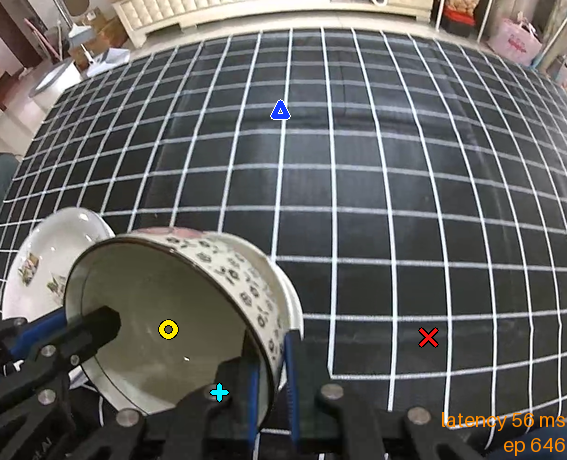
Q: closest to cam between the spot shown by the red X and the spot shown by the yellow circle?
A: The spot shown by the yellow circle
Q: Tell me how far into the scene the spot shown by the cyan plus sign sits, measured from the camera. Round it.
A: 0.07 metres
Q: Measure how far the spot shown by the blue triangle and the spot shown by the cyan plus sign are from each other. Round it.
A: 0.29 metres
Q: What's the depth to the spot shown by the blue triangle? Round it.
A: 0.29 metres
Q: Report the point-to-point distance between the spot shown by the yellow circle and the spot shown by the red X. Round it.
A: 0.18 metres
